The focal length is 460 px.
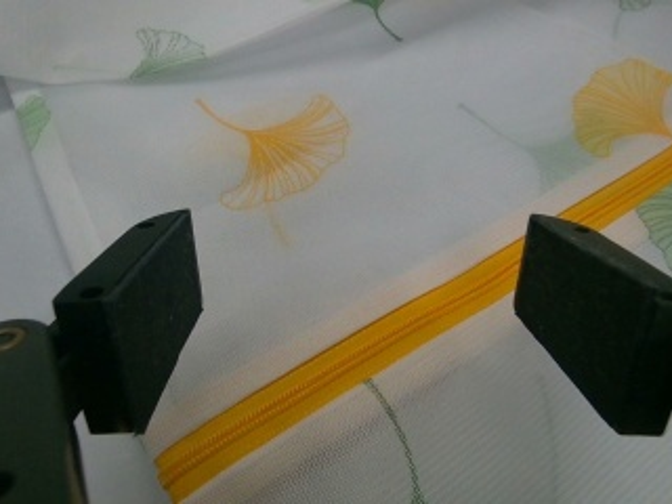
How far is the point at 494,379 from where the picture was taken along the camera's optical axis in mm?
120

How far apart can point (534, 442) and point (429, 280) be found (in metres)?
0.049

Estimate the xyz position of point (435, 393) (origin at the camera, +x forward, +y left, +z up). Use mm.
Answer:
(118, -26, -37)

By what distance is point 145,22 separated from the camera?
19.8 centimetres

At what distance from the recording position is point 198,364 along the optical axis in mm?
123

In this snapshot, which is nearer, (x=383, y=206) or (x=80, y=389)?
(x=80, y=389)

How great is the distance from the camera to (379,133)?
0.163m

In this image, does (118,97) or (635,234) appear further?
(118,97)

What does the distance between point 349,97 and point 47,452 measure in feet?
0.498

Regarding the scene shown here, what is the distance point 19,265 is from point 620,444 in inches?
6.89

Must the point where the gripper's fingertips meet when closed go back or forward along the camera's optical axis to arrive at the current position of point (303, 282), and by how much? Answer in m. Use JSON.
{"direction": "forward", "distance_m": 0.027}

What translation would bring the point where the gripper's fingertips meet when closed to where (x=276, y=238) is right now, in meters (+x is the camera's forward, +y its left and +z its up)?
(0.034, 0.021, 0.000)

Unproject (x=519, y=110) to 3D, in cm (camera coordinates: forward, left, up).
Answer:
(16.8, -6.7, 5.2)

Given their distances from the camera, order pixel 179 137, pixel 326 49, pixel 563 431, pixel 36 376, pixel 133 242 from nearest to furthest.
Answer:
pixel 36 376, pixel 133 242, pixel 563 431, pixel 179 137, pixel 326 49

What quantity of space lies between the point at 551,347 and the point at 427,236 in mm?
56

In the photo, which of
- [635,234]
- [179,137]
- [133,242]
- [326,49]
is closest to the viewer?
[133,242]

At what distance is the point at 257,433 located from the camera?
4.45 inches

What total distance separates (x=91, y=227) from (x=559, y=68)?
0.181 meters

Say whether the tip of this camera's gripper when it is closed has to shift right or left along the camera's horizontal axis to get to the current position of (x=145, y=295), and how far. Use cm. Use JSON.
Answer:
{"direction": "left", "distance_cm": 3.4}

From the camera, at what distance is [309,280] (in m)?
0.135

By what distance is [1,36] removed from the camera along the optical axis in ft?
0.630

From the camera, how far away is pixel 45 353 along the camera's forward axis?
0.199ft

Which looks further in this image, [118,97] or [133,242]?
[118,97]

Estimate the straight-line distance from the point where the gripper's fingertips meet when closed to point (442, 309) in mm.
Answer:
41

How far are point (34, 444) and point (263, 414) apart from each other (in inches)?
2.83

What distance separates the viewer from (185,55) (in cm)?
18.6

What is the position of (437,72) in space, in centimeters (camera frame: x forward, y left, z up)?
(17.8, -4.0, 7.0)
